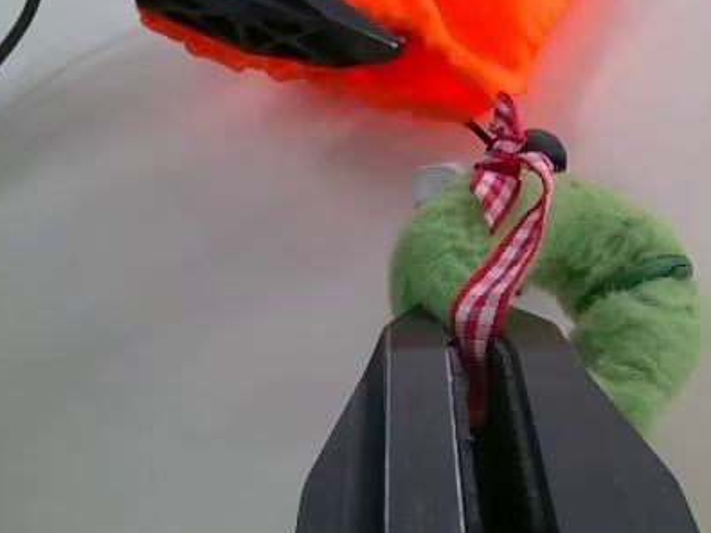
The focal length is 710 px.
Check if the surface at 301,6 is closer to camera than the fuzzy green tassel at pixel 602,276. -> No
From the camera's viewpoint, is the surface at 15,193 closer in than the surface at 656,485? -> No
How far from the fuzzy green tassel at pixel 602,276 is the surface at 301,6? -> 9.8 centimetres
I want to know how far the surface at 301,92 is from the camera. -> 25.4 centimetres
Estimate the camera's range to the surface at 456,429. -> 6.6 centimetres
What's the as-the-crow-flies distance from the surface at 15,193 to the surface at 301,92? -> 11.9 centimetres
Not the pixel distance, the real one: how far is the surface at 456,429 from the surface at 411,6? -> 15.0 centimetres
